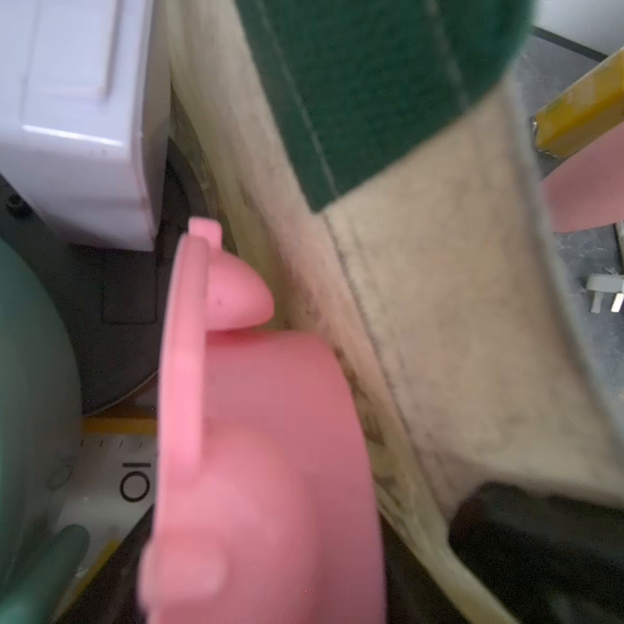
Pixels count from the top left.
(1) In a horizontally flipped, selfie-style version of this photo, is the pink cup near (622, 180) on the left or right?
Solution: left
(2) With x growing to the right, is centre_x minus the pink cup near (622, 180)'s x greater than zero?
Solution: no
